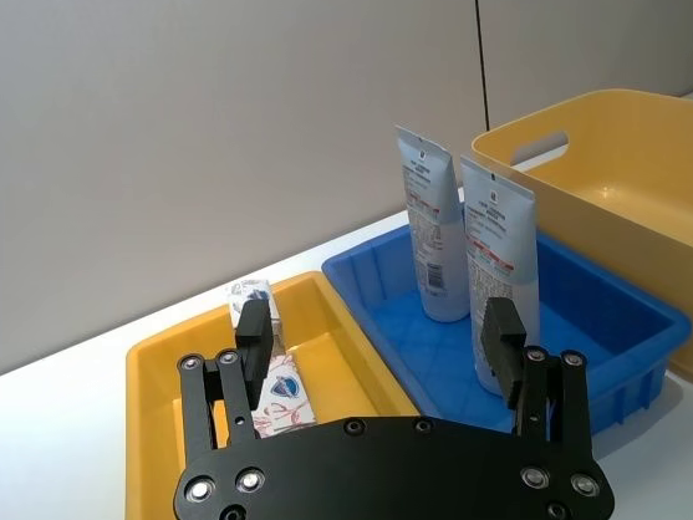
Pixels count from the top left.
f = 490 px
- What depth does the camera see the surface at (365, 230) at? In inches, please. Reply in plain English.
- 25.2 inches from the camera.
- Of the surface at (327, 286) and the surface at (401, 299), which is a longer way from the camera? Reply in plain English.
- Looks like the surface at (401, 299).
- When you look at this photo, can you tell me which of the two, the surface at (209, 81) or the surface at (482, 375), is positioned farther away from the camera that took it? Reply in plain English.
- Farther: the surface at (209, 81)
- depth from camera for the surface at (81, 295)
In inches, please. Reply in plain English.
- 21.0 inches.
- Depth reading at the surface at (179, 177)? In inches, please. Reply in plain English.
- 20.9 inches from the camera.
